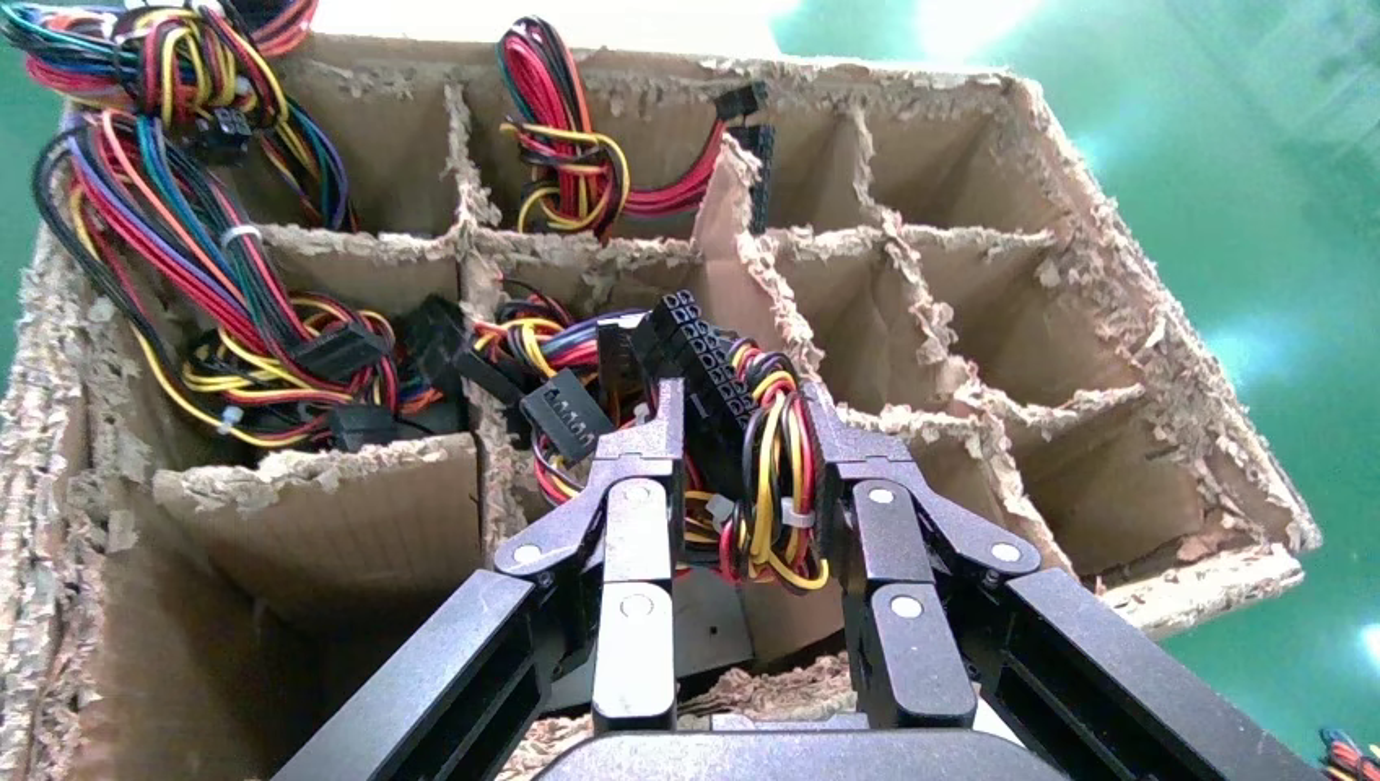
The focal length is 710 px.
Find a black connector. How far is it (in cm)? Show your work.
Position in the image: (562, 410)
Edges: (546, 435), (593, 397)
Apparent span = √((593 - 546)² + (435 - 397)²) = 60 px
Real span ≈ 1.8 cm
Distance from the camera = focal length · real span / apparent span = 710 · 1.8 / 60 = 21.3 cm
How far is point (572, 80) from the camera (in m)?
0.264
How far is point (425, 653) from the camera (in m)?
0.081
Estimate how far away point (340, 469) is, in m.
0.208
